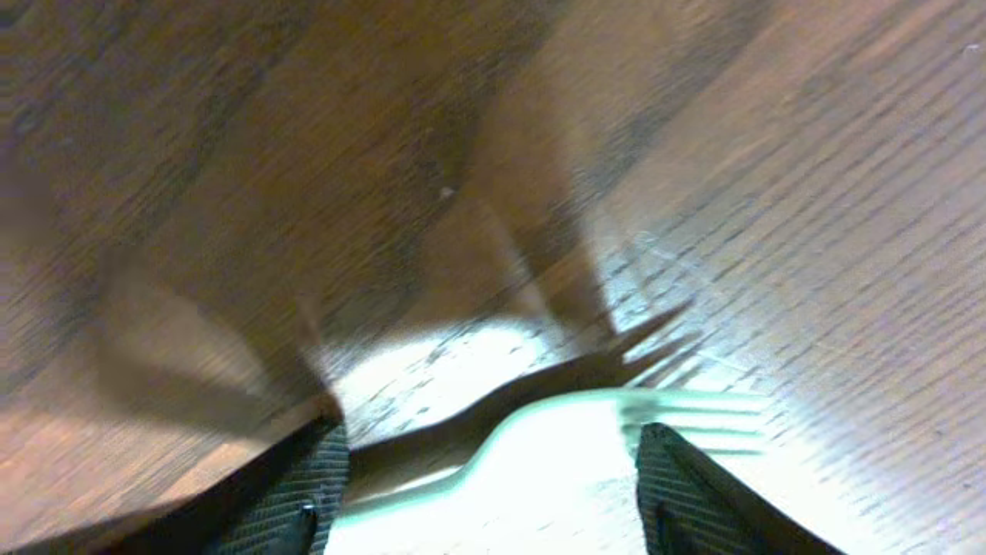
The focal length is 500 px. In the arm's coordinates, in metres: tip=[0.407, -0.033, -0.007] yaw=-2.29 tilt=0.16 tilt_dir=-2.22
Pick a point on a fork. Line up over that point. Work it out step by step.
Fork: at (570, 449)
Spot straight below the gripper: (482, 434)
Offset right in the image ≈ 0.019 m
Offset up in the image ≈ -0.006 m
Image right, in the arm's axes = (cos(yaw), sin(yaw)) = (cos(-2.29), sin(-2.29)) = (-0.659, -0.752)
Image up, in the arm's axes = (-sin(yaw), cos(yaw)) = (0.752, -0.659)
Move = offset right × image right + offset up × image up = 0.019 × (-0.659, -0.752) + (-0.006) × (0.752, -0.659) = (-0.017, -0.010) m
Goal = tip + move = (0.407, -0.033) + (-0.017, -0.010) = (0.390, -0.043) m
Distance to move = √((-0.017)² + (-0.010)²) = 0.01972 m
Lined up already (within 0.02 m)? 0.01972 < 0.02, so yes
